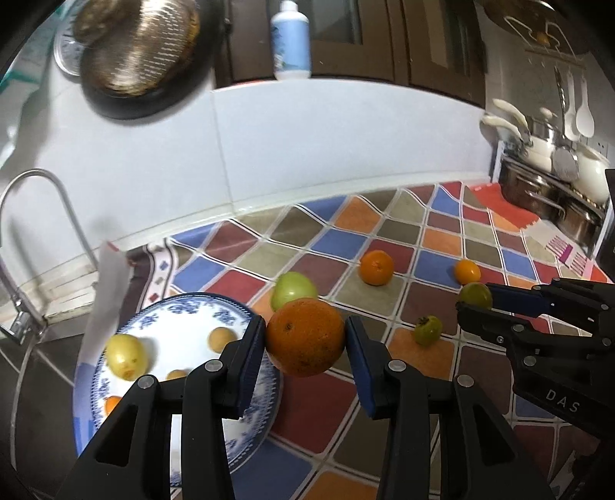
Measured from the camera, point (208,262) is 13 inches away.
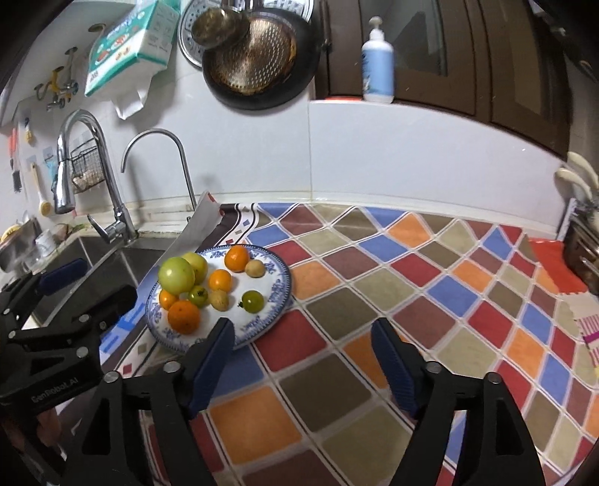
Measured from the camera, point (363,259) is 14 inches away.
